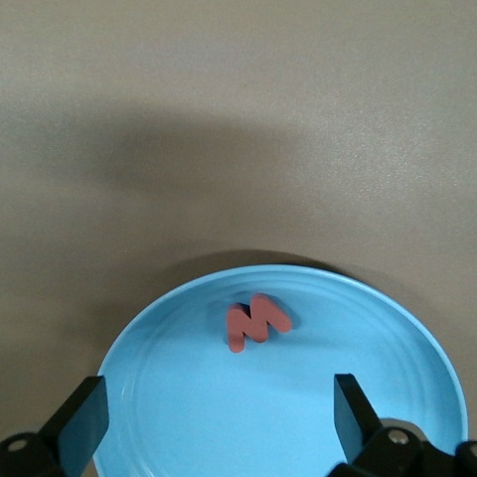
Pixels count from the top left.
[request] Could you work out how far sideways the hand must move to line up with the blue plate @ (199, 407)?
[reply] left by 1.6cm
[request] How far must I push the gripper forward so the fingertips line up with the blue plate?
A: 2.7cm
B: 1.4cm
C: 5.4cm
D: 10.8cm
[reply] C
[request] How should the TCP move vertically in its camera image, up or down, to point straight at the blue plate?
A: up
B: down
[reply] B
